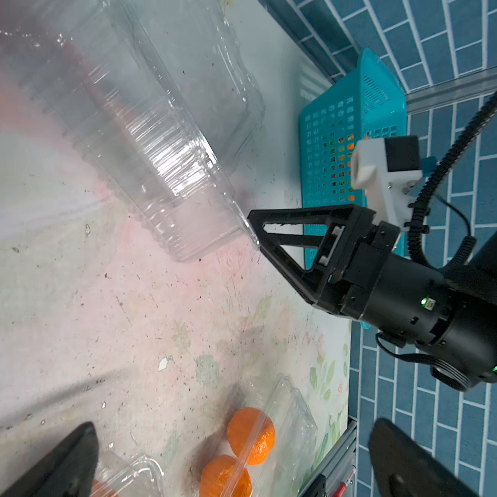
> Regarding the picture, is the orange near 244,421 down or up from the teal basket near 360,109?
down
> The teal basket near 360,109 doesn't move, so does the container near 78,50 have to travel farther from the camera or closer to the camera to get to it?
farther
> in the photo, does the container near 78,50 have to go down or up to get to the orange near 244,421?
down
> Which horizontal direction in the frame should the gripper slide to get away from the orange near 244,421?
left
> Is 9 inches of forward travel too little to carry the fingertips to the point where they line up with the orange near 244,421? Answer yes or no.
No.
